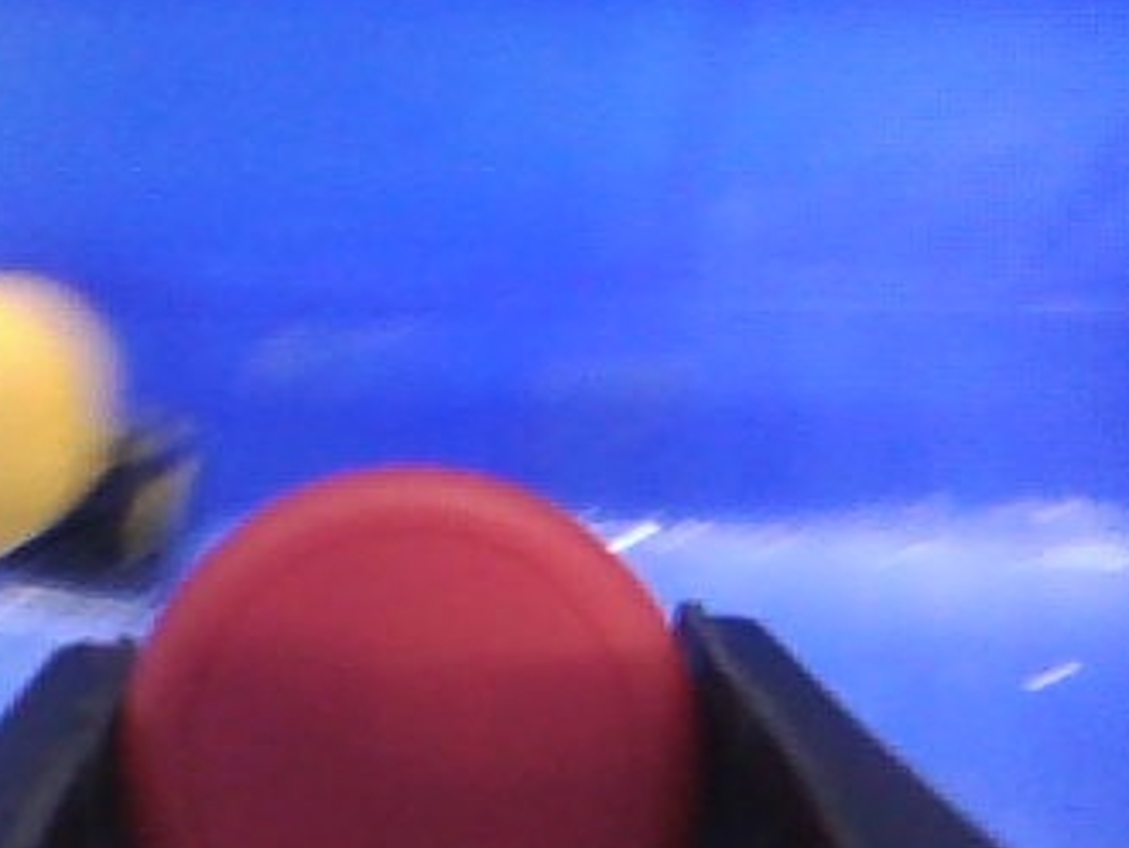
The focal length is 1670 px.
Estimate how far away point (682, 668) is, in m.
0.103
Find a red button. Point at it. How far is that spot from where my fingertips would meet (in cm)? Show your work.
Where the fingertips would meet: at (410, 754), depth ≈ 11.7 cm
Red button: at (412, 712), depth ≈ 9.8 cm
Forward = object depth - fingertip depth = 9.8 - 11.7 = -1.9 cm
Right of the fingertips ≈ 0.0 cm
Down from the fingertips ≈ -0.8 cm
Straight-line distance = √(forward² + right² + down²) = √((-1.9)² + 0.0² + (-0.8)²) = 2.1 cm
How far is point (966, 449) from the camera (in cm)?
28.1
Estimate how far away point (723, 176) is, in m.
0.251
